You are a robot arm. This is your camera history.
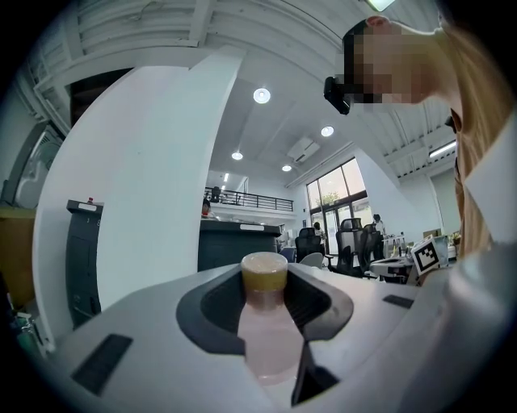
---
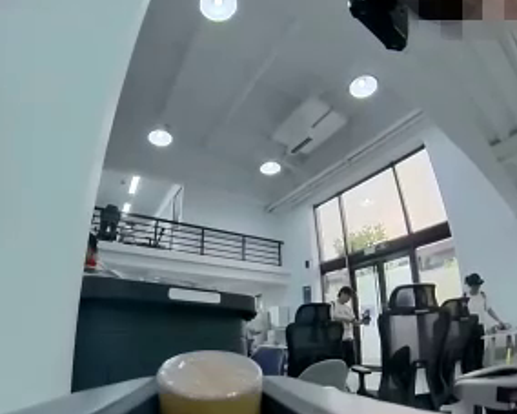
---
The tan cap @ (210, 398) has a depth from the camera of seven centimetres.
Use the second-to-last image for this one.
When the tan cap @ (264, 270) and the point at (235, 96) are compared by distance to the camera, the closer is the tan cap @ (264, 270).
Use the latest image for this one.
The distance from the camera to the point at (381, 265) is five hundred forty-two centimetres.
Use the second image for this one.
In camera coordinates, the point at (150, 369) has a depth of forty-six centimetres.
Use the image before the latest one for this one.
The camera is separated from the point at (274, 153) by five hundred twenty-seven centimetres.
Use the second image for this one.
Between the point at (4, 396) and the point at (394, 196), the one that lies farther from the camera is the point at (394, 196).
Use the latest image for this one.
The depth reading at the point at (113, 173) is five hundred forty-two centimetres.
